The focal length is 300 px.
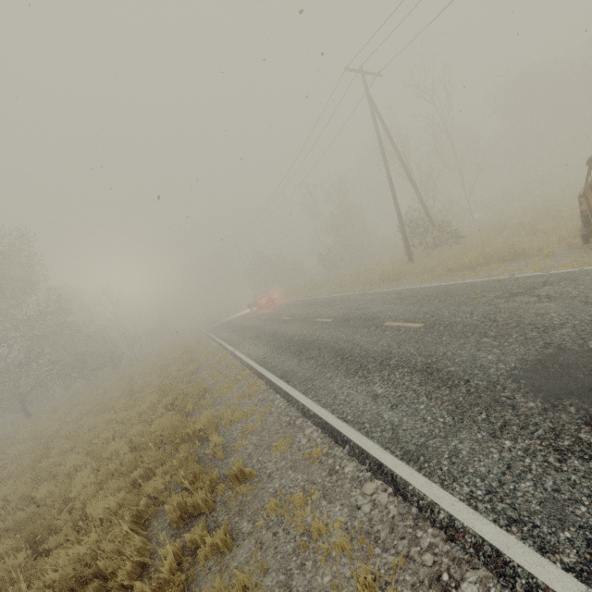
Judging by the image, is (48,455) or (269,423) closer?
(269,423)

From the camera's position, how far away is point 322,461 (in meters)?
4.82

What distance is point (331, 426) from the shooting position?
5387 mm

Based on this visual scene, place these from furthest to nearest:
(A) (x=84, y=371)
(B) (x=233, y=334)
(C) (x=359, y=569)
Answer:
(A) (x=84, y=371)
(B) (x=233, y=334)
(C) (x=359, y=569)

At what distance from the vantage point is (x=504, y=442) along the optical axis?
11.4 feet

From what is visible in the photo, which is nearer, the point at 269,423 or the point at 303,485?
the point at 303,485

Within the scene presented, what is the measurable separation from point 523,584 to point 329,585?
173 centimetres

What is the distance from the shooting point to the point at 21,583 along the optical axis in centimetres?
505

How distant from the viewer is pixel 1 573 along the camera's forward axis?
4.85m

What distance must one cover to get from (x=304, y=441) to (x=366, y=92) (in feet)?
63.8

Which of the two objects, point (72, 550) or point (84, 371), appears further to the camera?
point (84, 371)

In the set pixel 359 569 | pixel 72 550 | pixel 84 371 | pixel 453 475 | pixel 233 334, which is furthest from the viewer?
pixel 84 371

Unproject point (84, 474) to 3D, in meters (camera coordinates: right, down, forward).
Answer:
(-5.44, 4.58, 7.62)

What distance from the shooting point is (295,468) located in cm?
492

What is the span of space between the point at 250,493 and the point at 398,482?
246cm

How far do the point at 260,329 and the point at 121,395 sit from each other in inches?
314

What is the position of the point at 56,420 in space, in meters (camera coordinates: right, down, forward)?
(-12.94, 6.73, 16.02)

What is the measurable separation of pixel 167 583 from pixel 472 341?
20.2ft

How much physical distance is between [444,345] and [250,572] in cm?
509

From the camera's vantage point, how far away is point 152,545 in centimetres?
461

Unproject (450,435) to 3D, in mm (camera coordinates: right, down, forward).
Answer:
(2053, 1856, 3945)

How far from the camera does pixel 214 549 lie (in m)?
3.96

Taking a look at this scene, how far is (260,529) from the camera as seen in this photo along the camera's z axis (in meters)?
4.03
